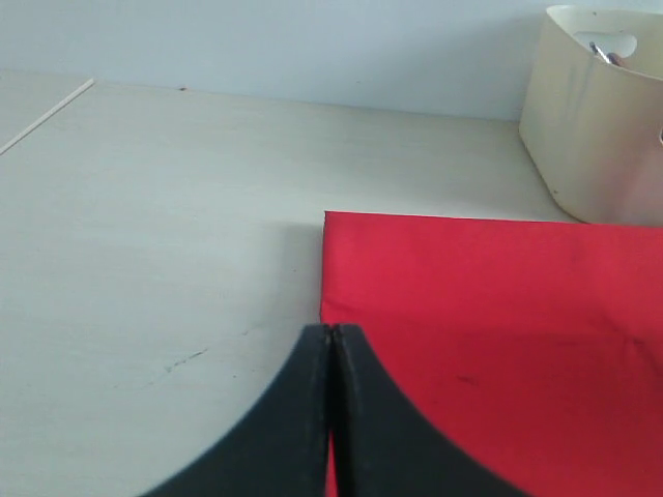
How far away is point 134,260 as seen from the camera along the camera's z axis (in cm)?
39.2

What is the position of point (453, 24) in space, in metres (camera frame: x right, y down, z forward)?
(0.145, -0.237, 0.604)

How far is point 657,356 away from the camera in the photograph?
0.328 meters

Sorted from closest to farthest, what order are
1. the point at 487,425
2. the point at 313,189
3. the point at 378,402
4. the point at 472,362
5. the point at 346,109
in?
the point at 378,402, the point at 487,425, the point at 472,362, the point at 313,189, the point at 346,109

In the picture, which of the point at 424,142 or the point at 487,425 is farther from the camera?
the point at 424,142

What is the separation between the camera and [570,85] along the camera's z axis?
46.7 cm

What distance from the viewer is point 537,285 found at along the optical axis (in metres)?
0.367

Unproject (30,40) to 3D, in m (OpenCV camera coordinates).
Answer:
(-0.381, -0.235, 0.656)

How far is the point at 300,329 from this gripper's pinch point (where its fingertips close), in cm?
22.7

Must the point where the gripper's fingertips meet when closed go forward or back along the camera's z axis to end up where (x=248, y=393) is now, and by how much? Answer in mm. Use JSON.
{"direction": "forward", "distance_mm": 181}

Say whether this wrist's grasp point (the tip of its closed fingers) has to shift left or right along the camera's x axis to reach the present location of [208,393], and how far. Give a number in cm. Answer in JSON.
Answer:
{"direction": "left", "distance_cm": 7.2}

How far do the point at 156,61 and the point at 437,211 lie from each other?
0.418 m

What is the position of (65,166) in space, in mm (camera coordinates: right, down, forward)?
(-257, -58, 501)

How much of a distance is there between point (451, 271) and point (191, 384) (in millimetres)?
194

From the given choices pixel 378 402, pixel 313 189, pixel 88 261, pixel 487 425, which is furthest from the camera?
pixel 313 189

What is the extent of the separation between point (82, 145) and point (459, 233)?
39.4 cm

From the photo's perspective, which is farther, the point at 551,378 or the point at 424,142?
the point at 424,142

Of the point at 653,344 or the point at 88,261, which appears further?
the point at 88,261

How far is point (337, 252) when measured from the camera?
383 millimetres

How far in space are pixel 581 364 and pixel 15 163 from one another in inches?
20.36

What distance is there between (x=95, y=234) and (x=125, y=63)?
0.336m

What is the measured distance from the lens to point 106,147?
0.534 m

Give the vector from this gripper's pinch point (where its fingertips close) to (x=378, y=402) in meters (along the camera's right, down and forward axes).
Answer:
(0.006, -0.003, -0.037)

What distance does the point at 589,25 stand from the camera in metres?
0.588

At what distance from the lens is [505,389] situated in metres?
0.302

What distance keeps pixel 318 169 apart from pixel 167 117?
0.207 m

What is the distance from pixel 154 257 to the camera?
39.7 centimetres
